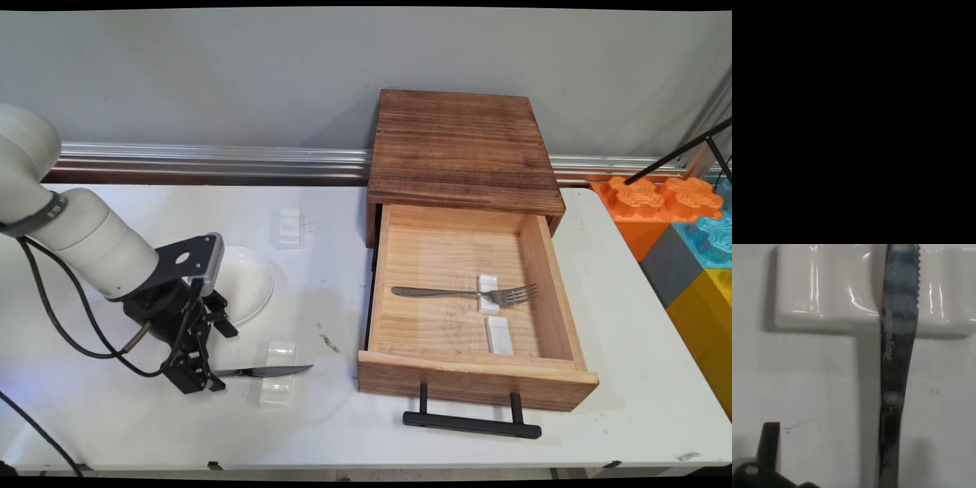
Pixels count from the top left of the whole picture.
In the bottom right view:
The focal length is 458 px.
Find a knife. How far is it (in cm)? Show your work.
Pixel: (898, 346)
Endpoints: (880, 343), (913, 344)
Apparent span = sqrt((913 - 880)**2 + (344 - 343)**2) = 33 px
Real span ~ 1.5 cm
Distance = focal length * real span / apparent span = 458 * 1.5 / 33 = 20.8 cm
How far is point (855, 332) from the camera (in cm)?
22.4
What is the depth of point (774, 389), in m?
0.22
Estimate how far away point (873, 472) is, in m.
0.22
